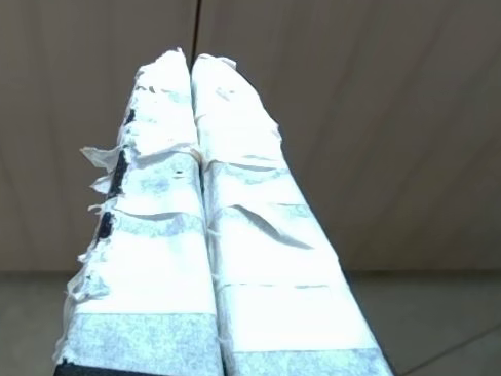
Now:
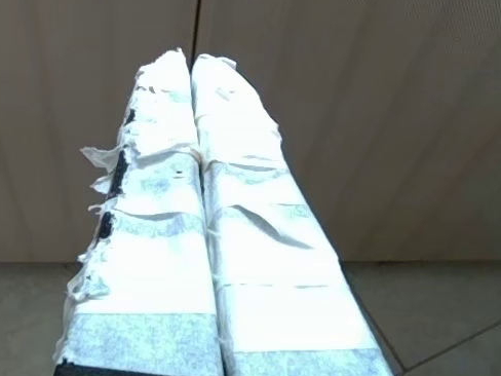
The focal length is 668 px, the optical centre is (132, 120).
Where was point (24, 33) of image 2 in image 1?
[30, 60]
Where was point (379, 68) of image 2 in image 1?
[369, 92]
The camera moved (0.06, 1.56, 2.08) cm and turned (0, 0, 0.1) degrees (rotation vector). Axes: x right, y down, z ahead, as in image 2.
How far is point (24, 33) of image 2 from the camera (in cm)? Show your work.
In image 1: (30, 60)
Lens distortion: small
Without the rotation = (30, 60) rotated by (0, 0, -0.1) degrees = (30, 60)
Parallax in y = 60 − 33 = 27 px
Pixels from centre = 60 − 120 = -60 px
Depth = (focal length × move down − pixels from centre × move ahead) ÷ parallax = (668 × 1.56 − (-60) × 2.08) ÷ 27 = (1042.08 − (-124.8)) ÷ 27 = 1166.88 ÷ 27 = 43.2 cm
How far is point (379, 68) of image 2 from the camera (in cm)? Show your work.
In image 1: (369, 92)
Lens distortion: small
Without the rotation = (369, 92) rotated by (0, 0, -0.1) degrees = (369, 92)
Parallax in y = 92 − 68 = 24 px
Pixels from centre = 92 − 120 = -28 px
Depth = (focal length × move down − pixels from centre × move ahead) ÷ parallax = (668 × 1.56 − (-28) × 2.08) ÷ 24 = (1042.08 − (-58.24)) ÷ 24 = 1100.32 ÷ 24 = 45.8 cm
